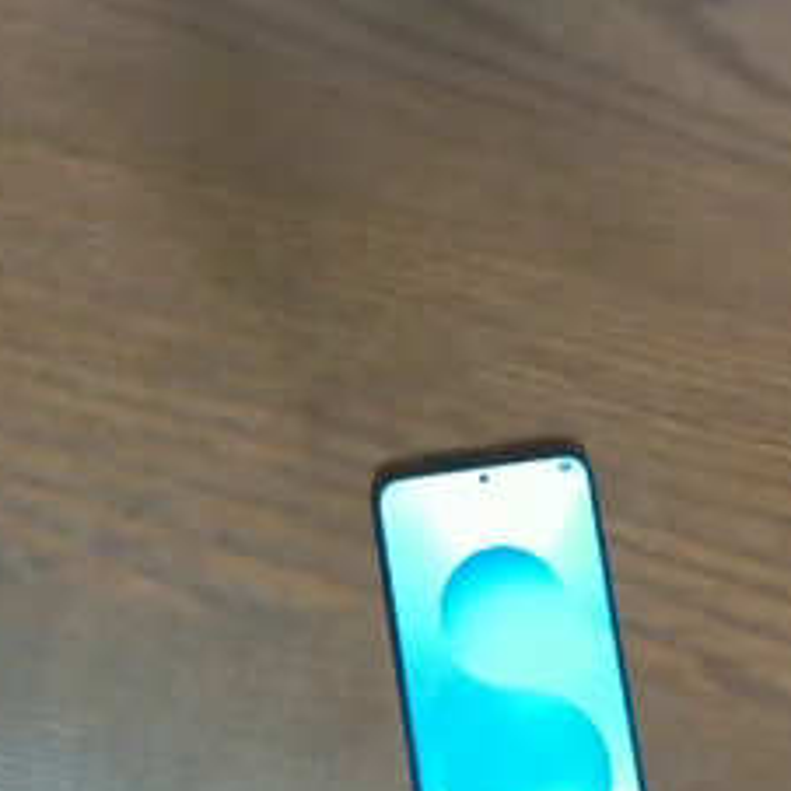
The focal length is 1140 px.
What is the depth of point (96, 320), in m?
0.373
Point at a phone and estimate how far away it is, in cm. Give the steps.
Location: (484, 512)
Endpoints: (403, 719), (628, 685)
Apparent span = √((628 − 403)² + (719 − 685)²) = 228 px
True span ≈ 7.5 cm
Distance from the camera = focal length × true span ÷ apparent span = 1140 × 7.5 ÷ 228 = 37.5 cm
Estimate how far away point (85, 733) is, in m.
0.353
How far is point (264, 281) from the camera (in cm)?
38.3
